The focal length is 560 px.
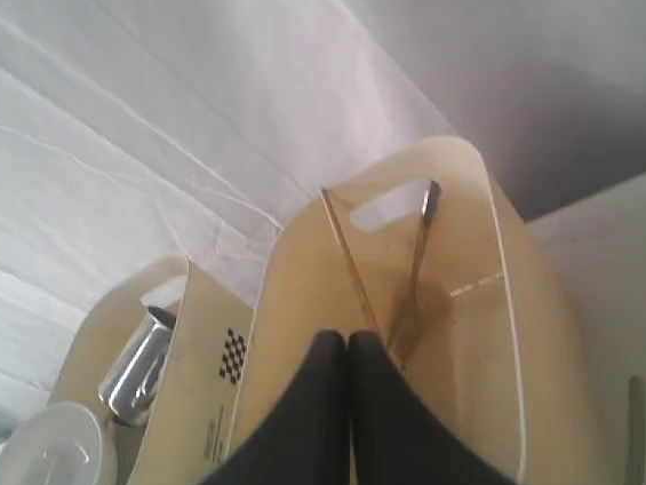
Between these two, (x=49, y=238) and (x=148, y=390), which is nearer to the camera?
(x=148, y=390)

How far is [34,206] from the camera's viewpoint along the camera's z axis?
2.006 feet

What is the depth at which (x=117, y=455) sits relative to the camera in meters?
0.470

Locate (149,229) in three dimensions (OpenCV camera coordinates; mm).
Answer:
(-191, -15, 625)

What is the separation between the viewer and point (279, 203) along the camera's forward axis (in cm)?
57.6

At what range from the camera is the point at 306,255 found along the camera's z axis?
0.425 m

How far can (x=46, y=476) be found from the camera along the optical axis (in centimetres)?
48.1

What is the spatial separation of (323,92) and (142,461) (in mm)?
308

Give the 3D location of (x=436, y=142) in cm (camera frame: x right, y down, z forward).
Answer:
(7.3, -6.4, 35.9)

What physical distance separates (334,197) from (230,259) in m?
0.288

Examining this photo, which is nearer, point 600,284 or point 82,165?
point 600,284

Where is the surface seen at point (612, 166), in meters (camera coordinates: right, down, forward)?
(0.242, -0.064, 0.471)

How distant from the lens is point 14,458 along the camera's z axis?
0.492 metres

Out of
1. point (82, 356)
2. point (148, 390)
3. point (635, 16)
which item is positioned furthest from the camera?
point (82, 356)

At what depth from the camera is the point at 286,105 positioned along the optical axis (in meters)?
0.474

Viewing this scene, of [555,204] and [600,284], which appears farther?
[555,204]

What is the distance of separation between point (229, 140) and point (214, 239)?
15.1 centimetres

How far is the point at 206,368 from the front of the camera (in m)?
0.479

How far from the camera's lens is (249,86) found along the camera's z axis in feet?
1.523

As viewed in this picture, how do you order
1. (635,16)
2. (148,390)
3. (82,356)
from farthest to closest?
(82,356) → (148,390) → (635,16)

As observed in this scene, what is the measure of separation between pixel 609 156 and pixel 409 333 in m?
0.222

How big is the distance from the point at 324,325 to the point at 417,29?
0.761 feet

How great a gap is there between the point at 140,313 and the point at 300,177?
0.237 meters
